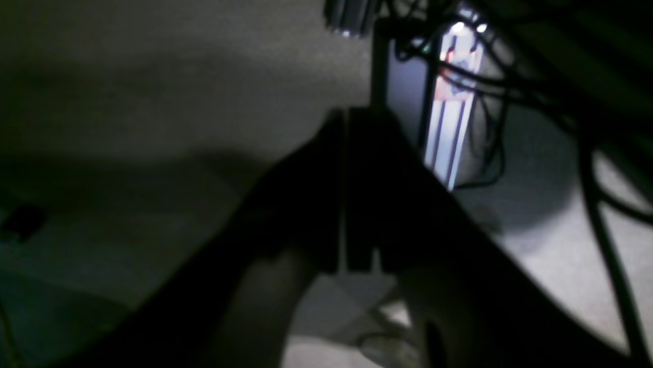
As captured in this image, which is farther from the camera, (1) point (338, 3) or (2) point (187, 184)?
(2) point (187, 184)

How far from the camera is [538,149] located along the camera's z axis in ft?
2.18

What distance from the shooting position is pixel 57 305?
1.07 metres

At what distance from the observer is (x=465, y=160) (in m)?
0.69

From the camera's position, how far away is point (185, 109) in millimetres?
682

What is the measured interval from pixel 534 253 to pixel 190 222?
0.75 m

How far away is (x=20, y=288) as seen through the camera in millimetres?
1049

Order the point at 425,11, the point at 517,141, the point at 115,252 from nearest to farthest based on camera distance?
the point at 425,11, the point at 517,141, the point at 115,252

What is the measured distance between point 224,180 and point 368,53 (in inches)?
14.68

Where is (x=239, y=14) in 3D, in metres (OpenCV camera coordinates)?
(-0.127, -0.251, 0.574)

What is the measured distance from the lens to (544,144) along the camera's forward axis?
0.66 m

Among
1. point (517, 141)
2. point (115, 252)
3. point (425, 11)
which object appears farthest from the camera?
point (115, 252)

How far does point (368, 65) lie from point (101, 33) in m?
0.41

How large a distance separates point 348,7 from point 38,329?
4.007 feet

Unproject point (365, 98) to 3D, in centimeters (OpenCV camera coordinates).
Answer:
(6.7, -14.4, 64.5)

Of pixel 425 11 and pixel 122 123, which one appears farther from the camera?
pixel 122 123

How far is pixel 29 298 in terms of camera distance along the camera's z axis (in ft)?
3.51

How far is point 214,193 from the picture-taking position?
0.80 m

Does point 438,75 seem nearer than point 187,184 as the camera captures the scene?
Yes

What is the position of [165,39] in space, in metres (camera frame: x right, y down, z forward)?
(-0.247, -0.223, 0.609)

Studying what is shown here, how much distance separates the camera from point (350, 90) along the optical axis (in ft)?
2.09

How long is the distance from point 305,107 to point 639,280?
91.2 cm

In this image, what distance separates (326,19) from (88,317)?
102.6cm
